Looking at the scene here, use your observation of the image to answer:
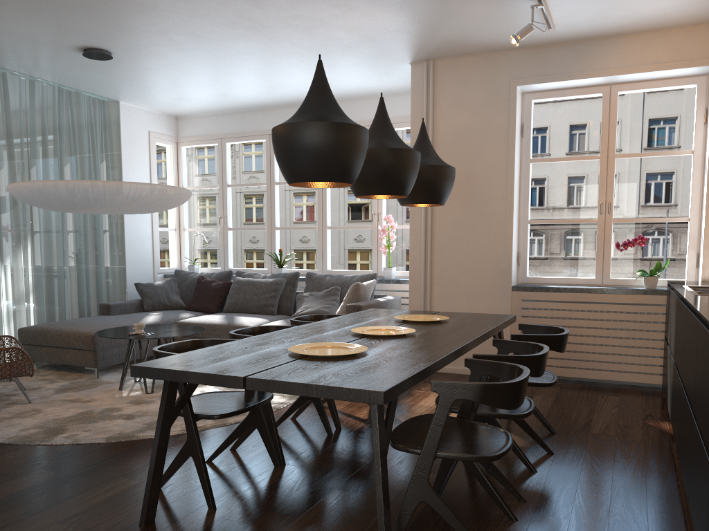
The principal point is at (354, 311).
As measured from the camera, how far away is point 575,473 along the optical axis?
3107 millimetres

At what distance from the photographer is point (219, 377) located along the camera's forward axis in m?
2.26

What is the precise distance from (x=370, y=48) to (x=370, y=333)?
290 cm

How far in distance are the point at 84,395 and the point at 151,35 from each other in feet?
9.32

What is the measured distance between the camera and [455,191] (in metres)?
5.43

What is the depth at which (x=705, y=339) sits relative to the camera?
7.44 feet

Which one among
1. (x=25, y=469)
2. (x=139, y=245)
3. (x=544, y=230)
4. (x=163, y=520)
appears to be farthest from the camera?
(x=544, y=230)

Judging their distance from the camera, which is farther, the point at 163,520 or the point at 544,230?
the point at 544,230

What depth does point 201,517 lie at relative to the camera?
2.61m

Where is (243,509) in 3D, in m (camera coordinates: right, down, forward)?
(-0.49, 0.87, 2.69)

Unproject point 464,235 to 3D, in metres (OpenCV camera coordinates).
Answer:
(0.98, -0.68, 5.43)

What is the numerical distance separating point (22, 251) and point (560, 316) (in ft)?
16.5

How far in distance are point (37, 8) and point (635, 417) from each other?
195 inches

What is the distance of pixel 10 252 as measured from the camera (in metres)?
5.77

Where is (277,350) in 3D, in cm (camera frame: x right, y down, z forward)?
(-35, 18, 278)

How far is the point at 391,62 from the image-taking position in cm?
547

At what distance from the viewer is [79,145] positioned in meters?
6.43

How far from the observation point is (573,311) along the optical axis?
5116 millimetres

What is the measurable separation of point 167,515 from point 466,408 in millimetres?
1364

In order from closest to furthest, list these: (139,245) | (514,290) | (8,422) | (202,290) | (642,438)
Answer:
(642,438), (8,422), (514,290), (202,290), (139,245)

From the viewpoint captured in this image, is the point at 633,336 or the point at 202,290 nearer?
the point at 633,336

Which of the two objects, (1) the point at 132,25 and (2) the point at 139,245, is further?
(2) the point at 139,245

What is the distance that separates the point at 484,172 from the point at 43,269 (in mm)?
4370
